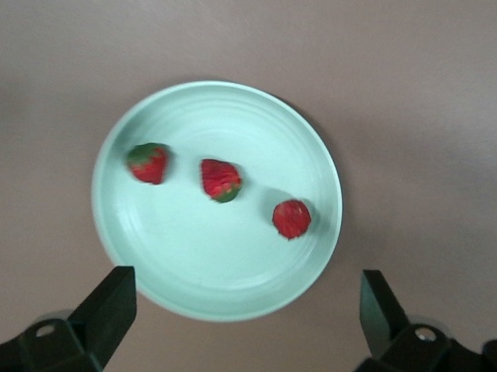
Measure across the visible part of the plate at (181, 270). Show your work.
Physical size ≈ 19.9 cm
Edge pixels: (133, 107), (302, 293)
Size in pixels = sqrt((302 - 133)^2 + (293 - 107)^2) = 251 px
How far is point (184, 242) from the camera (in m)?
0.334
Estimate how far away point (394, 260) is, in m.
0.329
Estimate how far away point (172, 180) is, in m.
0.325
